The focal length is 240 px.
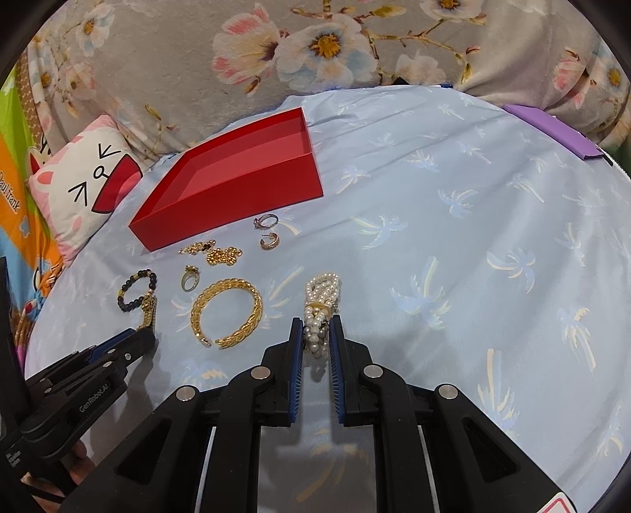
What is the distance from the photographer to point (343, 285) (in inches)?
6.49

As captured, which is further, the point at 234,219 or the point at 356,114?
the point at 356,114

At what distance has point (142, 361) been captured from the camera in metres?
0.158

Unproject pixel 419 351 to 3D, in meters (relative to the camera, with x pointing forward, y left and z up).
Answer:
(0.121, -0.057, -0.047)

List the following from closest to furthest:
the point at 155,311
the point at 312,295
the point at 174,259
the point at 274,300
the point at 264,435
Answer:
1. the point at 264,435
2. the point at 312,295
3. the point at 274,300
4. the point at 155,311
5. the point at 174,259

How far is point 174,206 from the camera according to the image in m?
0.225

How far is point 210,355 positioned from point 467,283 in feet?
0.594

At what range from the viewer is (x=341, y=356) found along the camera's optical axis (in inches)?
3.25

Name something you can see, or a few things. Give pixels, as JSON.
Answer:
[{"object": "limp white pearl bracelet", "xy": [320, 311]}]

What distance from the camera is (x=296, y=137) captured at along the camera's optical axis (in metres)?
0.381

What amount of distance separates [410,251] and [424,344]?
72 mm

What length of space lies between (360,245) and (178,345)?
16.4 centimetres

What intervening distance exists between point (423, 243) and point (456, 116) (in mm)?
337

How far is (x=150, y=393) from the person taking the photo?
13.7cm

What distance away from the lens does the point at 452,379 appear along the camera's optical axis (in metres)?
0.104

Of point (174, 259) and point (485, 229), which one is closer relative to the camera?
point (485, 229)

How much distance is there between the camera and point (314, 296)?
148 mm

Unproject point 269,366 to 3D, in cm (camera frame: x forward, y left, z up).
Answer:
(8.0, 1.7, -3.6)
